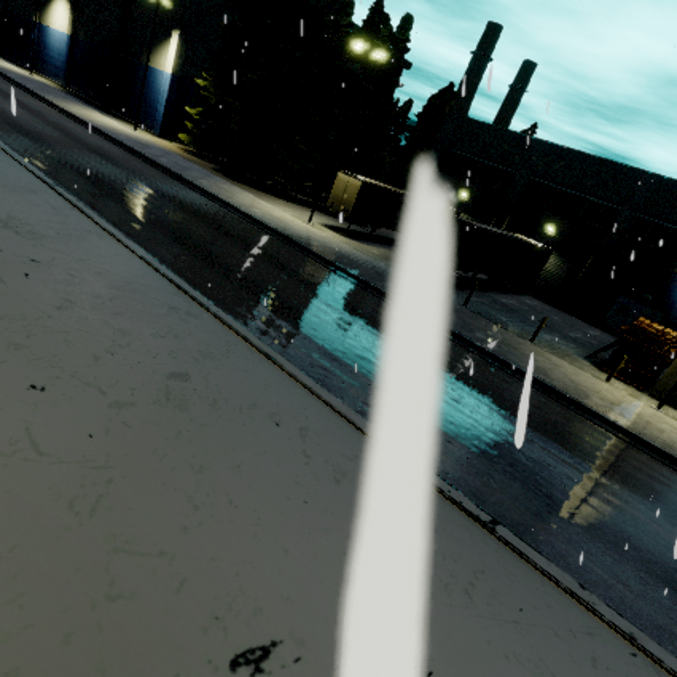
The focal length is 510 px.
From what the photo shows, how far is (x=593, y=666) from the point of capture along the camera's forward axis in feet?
2.98

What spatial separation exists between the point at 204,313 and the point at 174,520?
1.02 meters

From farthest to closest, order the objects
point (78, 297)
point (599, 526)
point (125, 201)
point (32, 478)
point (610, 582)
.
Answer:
point (125, 201) > point (599, 526) > point (610, 582) > point (78, 297) > point (32, 478)

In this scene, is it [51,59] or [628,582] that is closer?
[628,582]

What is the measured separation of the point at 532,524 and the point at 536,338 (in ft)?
61.3

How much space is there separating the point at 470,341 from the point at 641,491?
331 inches

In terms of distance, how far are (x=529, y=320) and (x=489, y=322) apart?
703 cm

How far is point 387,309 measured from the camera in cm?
2168

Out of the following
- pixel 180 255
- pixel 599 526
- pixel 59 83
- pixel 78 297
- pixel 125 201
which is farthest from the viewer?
pixel 59 83

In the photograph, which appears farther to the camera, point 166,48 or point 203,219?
point 166,48

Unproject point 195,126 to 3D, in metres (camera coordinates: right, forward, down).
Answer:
(-12.93, 46.94, -18.44)

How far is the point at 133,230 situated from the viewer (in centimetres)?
1840

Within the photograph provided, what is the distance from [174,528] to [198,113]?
51168 millimetres

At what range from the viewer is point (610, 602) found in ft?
28.6

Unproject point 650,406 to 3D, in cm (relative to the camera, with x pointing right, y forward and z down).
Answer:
(1309, 2288, 307)

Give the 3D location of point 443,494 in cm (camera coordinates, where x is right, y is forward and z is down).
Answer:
(26, 125, 39)

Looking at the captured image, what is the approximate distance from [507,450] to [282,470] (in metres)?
13.0

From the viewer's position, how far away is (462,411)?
14.3 meters

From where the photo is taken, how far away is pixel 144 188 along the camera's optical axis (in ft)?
84.5

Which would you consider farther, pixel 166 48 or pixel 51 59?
pixel 51 59

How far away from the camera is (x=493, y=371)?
19078 millimetres

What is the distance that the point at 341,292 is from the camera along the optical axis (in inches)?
846

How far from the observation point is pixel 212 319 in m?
1.73
